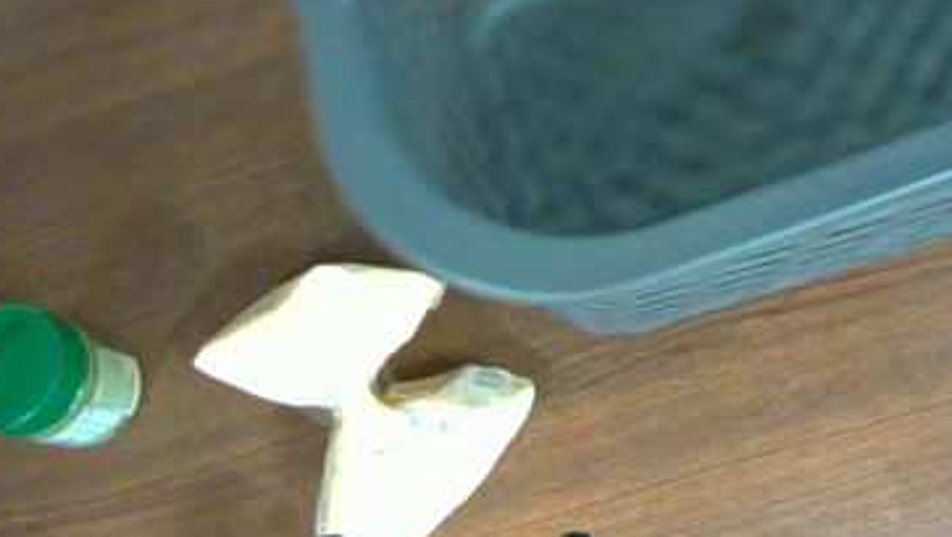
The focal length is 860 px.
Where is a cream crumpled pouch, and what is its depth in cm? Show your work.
Pixel: (366, 398)
Endpoints: (272, 293), (464, 502)
Span in pixels = sqrt((464 - 272)**2 + (502 - 293)**2) = 284 px
Physical span ~ 14.9 cm
Distance = focal length * physical span / span in pixels = 860 * 14.9 / 284 = 45.1 cm
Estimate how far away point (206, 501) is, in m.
0.49
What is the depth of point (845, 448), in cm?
45.7
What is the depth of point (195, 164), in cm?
55.1
